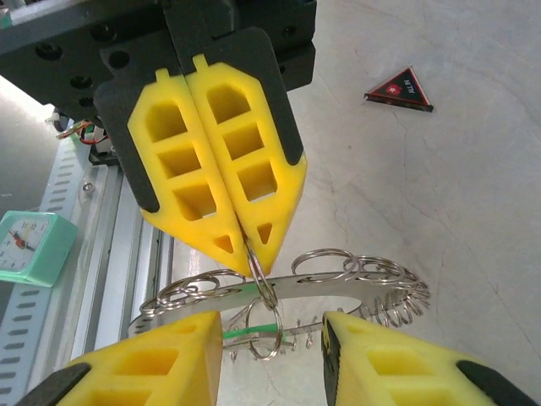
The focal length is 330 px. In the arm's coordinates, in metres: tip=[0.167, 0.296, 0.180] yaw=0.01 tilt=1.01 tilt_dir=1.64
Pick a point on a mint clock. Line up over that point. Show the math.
Mint clock: pixel (36, 240)
Spot straight below the gripper: (293, 374)
Error right in the picture ~ -0.218 m
Error up in the picture ~ 0.104 m
Picture right, in the arm's axes = (cos(yaw), sin(yaw)) = (cos(0.01), sin(0.01)) = (1.000, 0.010)
Picture up, in the arm's axes = (-sin(yaw), cos(yaw)) = (-0.010, 1.000)
Move = error right * picture right + error up * picture up = -0.218 * (1.000, 0.010) + 0.104 * (-0.010, 1.000) = (-0.219, 0.102) m
Goal = tip + move = (0.167, 0.296) + (-0.219, 0.102) = (-0.052, 0.398) m
Distance to move = sqrt((-0.219)**2 + 0.102**2) = 0.242 m
Already lined up (within 0.02 m)? 0.242 >= 0.02, so no
